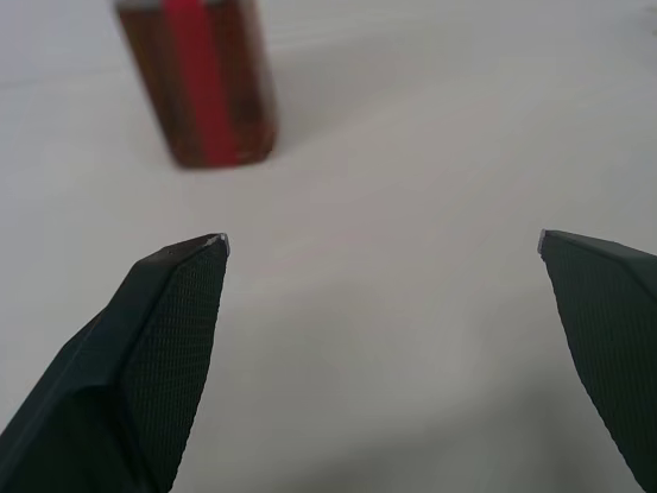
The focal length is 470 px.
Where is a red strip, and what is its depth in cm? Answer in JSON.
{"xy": [194, 44], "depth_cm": 17.2}
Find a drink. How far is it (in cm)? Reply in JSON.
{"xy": [227, 6], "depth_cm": 16.7}
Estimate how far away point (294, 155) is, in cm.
22.2
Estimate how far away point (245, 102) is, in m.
0.19
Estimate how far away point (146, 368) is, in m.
0.06
